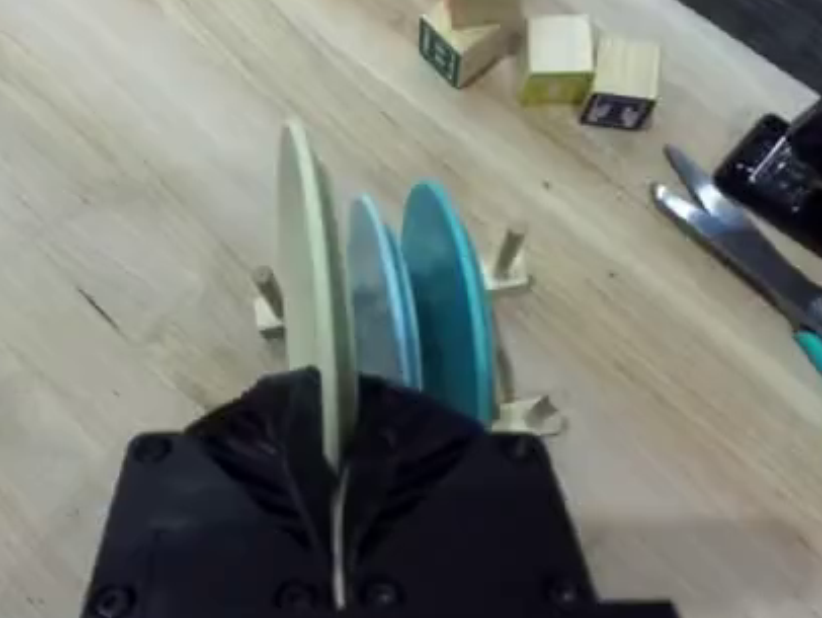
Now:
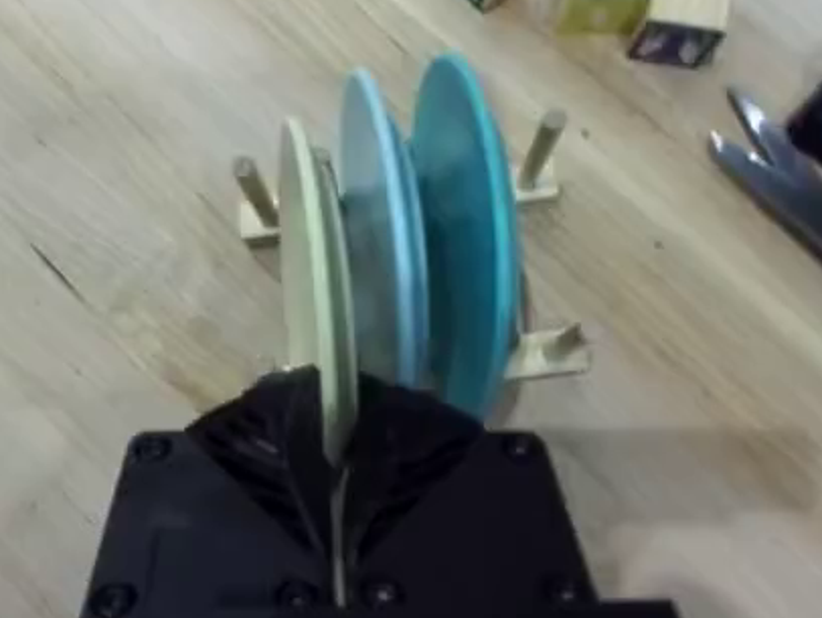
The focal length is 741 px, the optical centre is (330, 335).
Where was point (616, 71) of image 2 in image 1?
[570, 134]
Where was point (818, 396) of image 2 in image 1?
[756, 399]
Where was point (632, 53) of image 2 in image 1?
[583, 119]
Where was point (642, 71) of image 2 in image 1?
[592, 133]
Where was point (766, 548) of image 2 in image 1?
[719, 532]
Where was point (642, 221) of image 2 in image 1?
[598, 256]
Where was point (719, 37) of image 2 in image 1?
[653, 104]
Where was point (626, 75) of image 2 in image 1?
[579, 137]
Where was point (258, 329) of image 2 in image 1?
[272, 354]
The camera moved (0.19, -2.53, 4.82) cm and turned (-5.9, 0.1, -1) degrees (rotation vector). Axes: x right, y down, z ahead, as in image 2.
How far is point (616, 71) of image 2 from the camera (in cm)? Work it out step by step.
In image 1: (570, 134)
Lens distortion: small
Corrected for the turn = (570, 134) rotated by (5.9, -0.1, 1) degrees = (581, 54)
Disparity in x = 581 - 616 = -35 px
Pixels from centre = 581 - 330 = 251 px
Depth = (focal length × move right - pixels from centre × move ahead) / disparity = (741 × 0.19 - 251 × 4.82) / (-35) = (140.79 - 1209.82) / (-35) = -1069.03 / (-35) = 30.5 cm
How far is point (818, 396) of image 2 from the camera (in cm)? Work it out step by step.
In image 1: (756, 399)
Lens distortion: small
Corrected for the turn = (756, 399) rotated by (5.9, -0.1, 1) degrees = (752, 330)
Disparity in x = 752 - 818 = -66 px
Pixels from centre = 752 - 330 = 422 px
Depth = (focal length × move right - pixels from centre × move ahead) / disparity = (741 × 0.19 - 422 × 4.82) / (-66) = (140.79 - 2034.04) / (-66) = -1893.25 / (-66) = 28.7 cm
